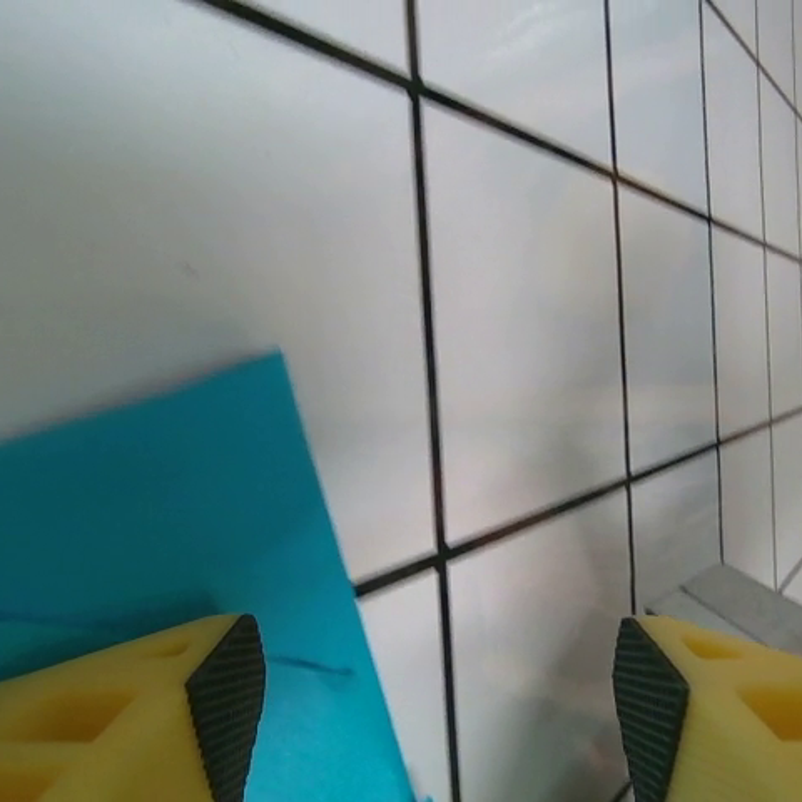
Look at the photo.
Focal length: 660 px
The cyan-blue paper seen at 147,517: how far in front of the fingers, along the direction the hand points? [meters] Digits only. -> 0.006
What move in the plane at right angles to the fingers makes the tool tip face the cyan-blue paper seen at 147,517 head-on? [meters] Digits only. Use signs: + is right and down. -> [-0.040, -0.018]
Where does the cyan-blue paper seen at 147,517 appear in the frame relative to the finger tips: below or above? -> above
